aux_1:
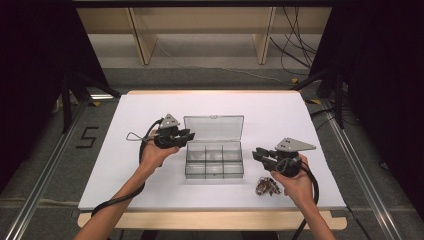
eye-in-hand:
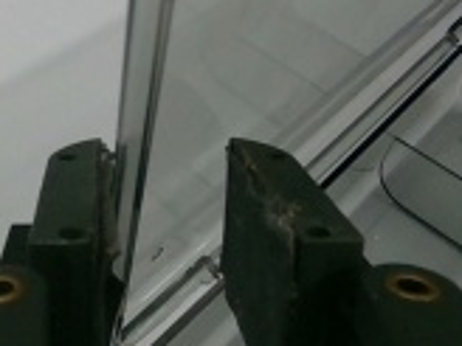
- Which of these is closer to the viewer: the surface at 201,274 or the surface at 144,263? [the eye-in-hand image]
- The surface at 144,263
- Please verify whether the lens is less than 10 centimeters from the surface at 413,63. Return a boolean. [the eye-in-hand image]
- False
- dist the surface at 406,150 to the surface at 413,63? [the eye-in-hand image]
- 2.8 centimeters
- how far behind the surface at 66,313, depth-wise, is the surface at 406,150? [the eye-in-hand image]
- 13.4 centimeters
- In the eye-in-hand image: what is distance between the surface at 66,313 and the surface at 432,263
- 16.0 centimeters
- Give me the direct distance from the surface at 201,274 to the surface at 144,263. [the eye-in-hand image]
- 2.9 centimeters
